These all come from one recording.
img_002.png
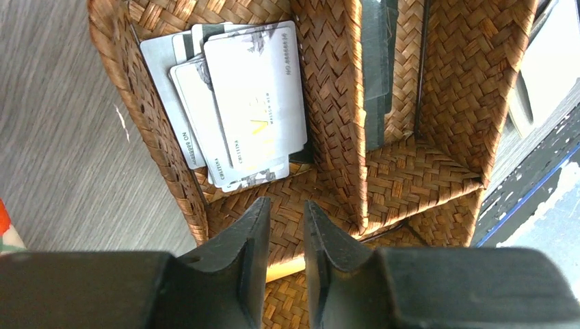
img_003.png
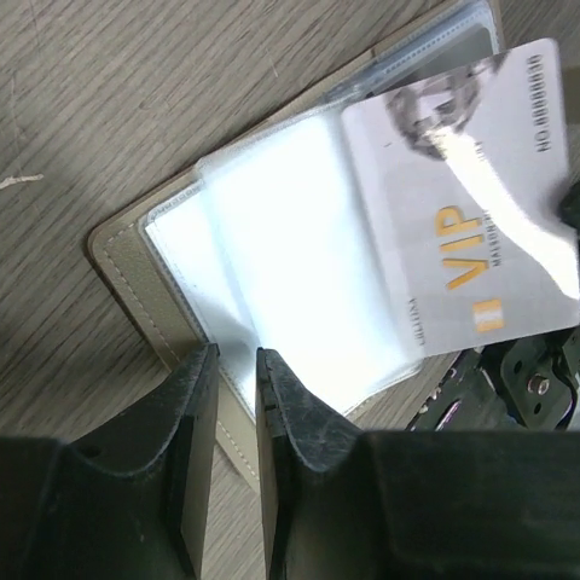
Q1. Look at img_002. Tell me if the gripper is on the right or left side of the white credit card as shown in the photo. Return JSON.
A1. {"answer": "right"}

